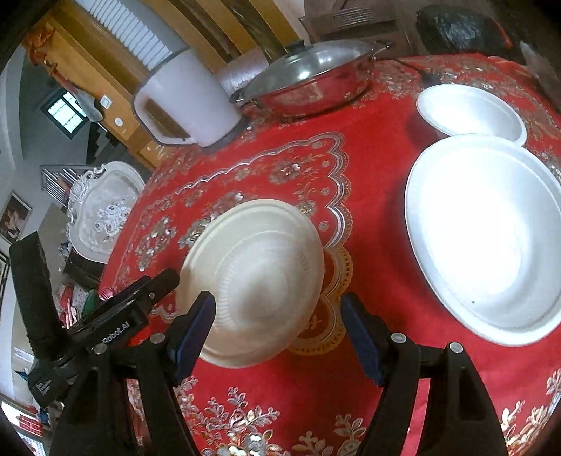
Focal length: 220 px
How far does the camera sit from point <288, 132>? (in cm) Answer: roughly 33.1 cm
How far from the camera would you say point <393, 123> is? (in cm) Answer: roughly 22.3 cm
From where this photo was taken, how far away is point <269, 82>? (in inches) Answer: roughly 14.4 in
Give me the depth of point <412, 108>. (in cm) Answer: roughly 21.9 cm
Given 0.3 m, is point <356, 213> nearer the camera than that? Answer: yes
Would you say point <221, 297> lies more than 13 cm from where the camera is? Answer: yes
